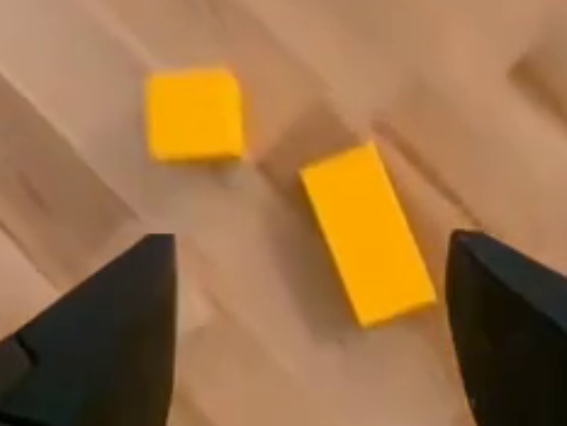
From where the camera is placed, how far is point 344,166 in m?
0.289

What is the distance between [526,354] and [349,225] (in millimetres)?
204

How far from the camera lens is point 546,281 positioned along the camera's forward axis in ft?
0.300

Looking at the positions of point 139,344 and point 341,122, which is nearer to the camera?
point 139,344

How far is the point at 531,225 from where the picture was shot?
0.979 ft

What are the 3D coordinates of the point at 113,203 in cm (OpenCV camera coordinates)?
(-6.8, -0.4, 31.2)

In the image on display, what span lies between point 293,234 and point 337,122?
0.046 metres

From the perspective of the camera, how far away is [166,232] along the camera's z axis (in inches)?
12.20

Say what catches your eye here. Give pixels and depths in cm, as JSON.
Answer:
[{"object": "yellow cube", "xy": [193, 113], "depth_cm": 27.9}, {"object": "yellow bar", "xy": [371, 234], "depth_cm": 28.8}]

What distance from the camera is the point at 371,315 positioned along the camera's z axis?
0.948ft

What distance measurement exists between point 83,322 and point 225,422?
0.238 metres

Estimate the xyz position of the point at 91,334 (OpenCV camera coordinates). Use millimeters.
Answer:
(-18, 11, 76)

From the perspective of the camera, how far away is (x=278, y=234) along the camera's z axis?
306 mm

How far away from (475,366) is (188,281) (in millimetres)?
219

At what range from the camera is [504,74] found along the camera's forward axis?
29.9 cm

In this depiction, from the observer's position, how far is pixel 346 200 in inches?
11.38

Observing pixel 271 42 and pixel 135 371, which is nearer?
pixel 135 371

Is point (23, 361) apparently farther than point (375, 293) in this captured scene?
No
